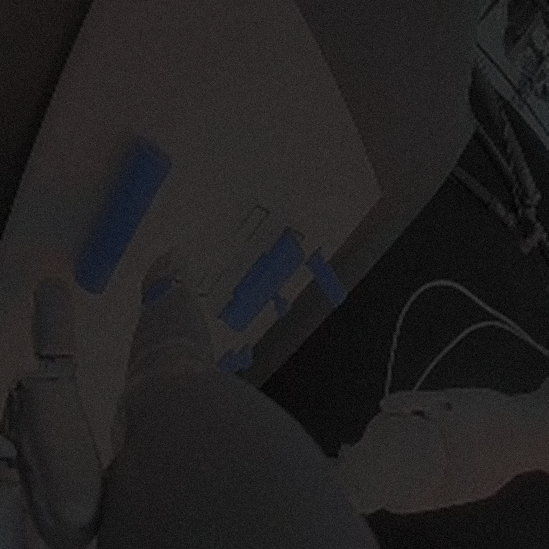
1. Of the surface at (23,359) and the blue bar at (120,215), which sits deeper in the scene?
The surface at (23,359) is further.
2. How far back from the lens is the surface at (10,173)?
Roughly 9.4 cm.
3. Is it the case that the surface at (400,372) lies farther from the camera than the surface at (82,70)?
yes
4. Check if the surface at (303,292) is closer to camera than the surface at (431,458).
no
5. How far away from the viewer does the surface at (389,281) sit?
Depth: 87.2 cm.
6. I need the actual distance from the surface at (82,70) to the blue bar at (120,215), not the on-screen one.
roughly 4.2 cm
